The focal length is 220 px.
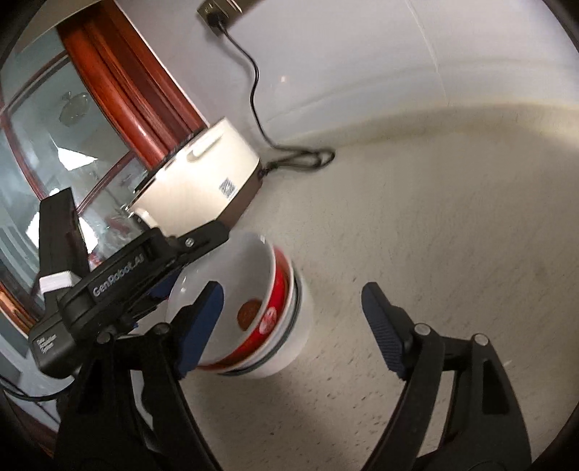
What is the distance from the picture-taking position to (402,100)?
263 mm

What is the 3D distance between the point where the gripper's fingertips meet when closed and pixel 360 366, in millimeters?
80

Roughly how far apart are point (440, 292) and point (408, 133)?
10.22 inches

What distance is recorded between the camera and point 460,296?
0.400 feet

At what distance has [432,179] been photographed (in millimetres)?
213

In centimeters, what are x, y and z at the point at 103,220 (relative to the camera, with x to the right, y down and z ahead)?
(-52.2, -2.1, 45.3)

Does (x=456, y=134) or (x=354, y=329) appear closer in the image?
(x=354, y=329)

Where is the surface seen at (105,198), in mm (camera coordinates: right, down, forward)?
(-517, -81, 455)

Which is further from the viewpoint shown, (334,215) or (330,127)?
(330,127)

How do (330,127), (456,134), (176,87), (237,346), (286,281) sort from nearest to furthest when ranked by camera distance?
(237,346)
(286,281)
(456,134)
(330,127)
(176,87)

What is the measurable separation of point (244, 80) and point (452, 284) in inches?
18.44

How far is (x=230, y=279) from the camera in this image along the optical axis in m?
0.185

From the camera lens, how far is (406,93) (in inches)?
9.88

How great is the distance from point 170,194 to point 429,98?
0.412m

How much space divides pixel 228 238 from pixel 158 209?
0.202 meters

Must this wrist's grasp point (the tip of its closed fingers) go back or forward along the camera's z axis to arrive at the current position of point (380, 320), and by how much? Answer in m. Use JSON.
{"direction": "back", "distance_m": 0.043}

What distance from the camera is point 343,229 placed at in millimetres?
243

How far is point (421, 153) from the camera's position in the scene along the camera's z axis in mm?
255

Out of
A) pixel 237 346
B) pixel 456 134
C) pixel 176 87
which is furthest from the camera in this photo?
pixel 176 87

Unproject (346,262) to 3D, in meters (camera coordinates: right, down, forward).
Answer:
(0.053, 0.034, 0.209)

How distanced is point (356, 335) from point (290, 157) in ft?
1.210

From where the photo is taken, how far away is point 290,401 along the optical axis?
0.448 feet

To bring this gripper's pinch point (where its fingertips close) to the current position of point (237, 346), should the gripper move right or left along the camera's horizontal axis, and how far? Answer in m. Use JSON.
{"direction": "left", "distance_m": 0.033}

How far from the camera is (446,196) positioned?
0.189 metres

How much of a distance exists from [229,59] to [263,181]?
277mm

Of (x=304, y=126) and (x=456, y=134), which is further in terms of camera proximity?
(x=304, y=126)

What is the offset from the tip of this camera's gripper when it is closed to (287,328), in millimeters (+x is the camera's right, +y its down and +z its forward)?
(-4, 30, 8)
